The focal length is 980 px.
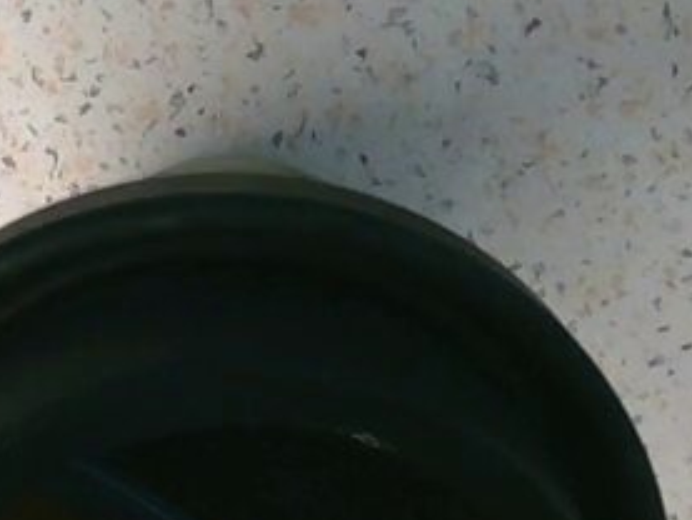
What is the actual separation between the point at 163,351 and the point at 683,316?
159mm

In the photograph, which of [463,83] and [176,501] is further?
[463,83]

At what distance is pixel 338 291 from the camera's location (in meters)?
0.087

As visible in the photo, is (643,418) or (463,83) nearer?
(463,83)

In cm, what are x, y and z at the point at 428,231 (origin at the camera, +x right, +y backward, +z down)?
(0.7, -9.0, -0.3)

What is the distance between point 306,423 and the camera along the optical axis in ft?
0.246

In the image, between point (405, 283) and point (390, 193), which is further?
point (390, 193)

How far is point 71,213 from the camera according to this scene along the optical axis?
0.279ft

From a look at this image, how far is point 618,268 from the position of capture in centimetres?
20.6

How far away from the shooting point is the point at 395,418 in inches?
2.97

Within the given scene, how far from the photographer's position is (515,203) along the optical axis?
20.0 centimetres

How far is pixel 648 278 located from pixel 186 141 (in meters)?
0.098

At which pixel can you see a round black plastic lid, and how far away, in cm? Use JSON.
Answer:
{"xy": [223, 388], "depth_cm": 7.3}

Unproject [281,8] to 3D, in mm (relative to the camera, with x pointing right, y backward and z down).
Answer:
(-13, -185, -48)

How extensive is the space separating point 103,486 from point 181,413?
0.037 ft

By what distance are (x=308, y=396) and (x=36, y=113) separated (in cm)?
13.1

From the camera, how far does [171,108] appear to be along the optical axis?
0.616ft

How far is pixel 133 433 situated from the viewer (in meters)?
0.073
